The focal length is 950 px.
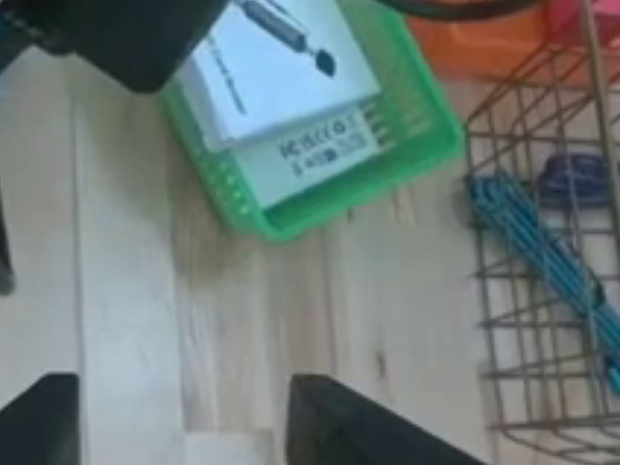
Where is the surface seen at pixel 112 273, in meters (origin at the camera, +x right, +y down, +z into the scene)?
(-0.090, 0.019, 0.426)

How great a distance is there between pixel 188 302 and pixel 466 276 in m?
0.149

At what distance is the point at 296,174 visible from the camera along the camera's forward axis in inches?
17.53

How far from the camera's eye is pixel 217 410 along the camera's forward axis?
0.432 metres

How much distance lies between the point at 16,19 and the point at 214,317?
19.0cm

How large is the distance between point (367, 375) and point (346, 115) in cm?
12.4

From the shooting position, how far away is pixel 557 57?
51.2 centimetres

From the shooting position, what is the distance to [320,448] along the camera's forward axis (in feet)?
0.310

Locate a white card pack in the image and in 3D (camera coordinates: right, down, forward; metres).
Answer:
(285, 62), at (-0.013, -0.073, 0.416)

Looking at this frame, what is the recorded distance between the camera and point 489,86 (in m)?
0.542

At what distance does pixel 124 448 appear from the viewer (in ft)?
1.341

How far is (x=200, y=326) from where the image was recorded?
43.8 cm

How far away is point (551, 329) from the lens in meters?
0.519

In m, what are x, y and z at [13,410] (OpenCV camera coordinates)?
(-0.029, 0.018, 0.091)

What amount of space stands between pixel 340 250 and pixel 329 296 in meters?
0.025
